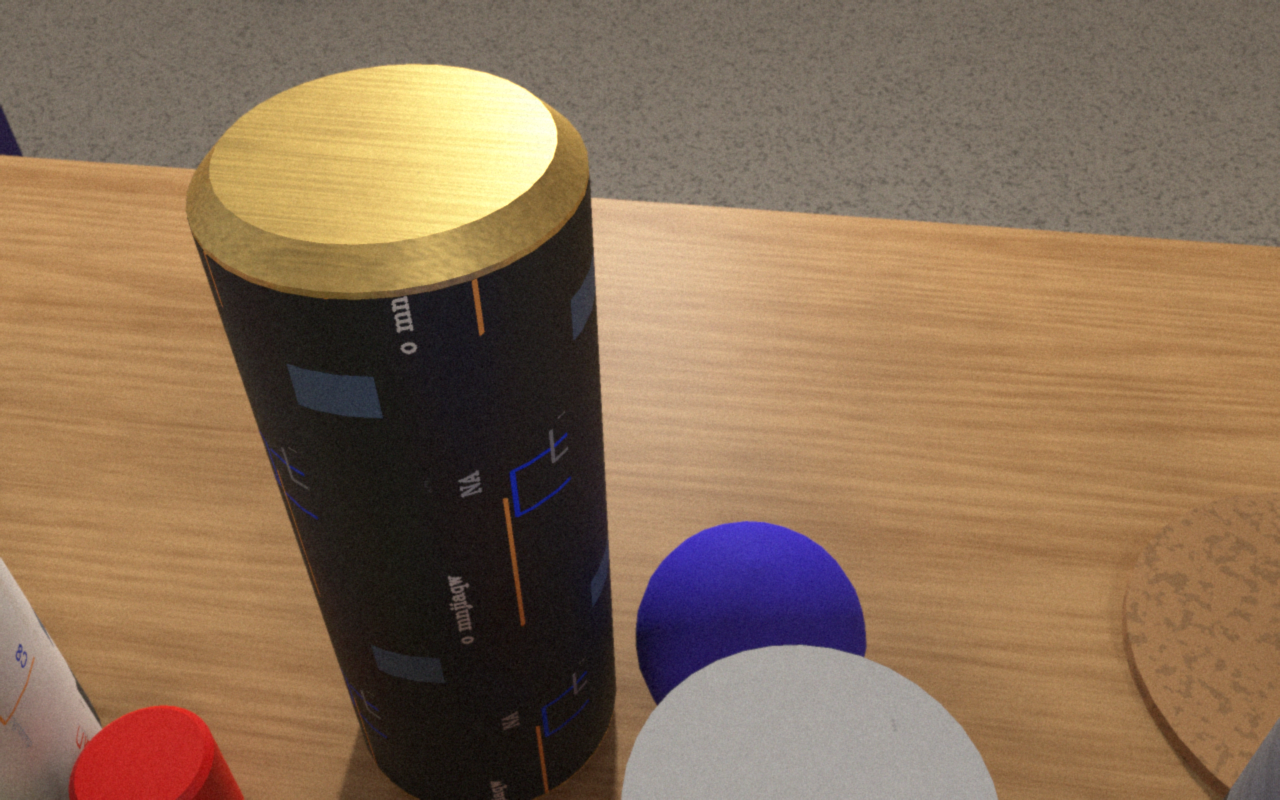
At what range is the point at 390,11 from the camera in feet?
7.180

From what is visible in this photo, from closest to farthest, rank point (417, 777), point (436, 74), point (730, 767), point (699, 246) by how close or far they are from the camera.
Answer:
point (730, 767), point (436, 74), point (417, 777), point (699, 246)

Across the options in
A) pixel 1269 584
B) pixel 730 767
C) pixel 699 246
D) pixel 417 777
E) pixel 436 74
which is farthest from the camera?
pixel 699 246

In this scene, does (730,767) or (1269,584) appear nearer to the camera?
(730,767)

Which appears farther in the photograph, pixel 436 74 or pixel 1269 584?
pixel 1269 584

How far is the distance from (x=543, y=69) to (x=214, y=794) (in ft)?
6.290

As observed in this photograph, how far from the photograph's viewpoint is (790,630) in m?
0.204

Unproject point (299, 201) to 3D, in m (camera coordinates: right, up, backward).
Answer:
(-0.042, 0.024, -0.140)

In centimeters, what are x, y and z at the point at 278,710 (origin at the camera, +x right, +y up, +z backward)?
(-7.6, -6.6, -24.1)

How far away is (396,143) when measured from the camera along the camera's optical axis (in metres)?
0.150

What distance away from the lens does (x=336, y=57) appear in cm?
205.1

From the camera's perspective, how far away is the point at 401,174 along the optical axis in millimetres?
144

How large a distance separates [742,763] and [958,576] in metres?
0.183

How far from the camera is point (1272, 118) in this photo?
6.058ft

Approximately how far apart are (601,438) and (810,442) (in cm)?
12.4

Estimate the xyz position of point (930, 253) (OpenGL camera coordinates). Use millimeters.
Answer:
(91, 46, -356)

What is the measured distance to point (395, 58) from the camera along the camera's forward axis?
204.5 centimetres

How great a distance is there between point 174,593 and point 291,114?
0.490ft

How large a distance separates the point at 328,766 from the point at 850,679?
163 mm

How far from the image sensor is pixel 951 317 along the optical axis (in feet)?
1.093

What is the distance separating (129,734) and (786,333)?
0.199 meters

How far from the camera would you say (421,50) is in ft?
6.780

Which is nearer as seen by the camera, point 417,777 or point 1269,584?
point 417,777
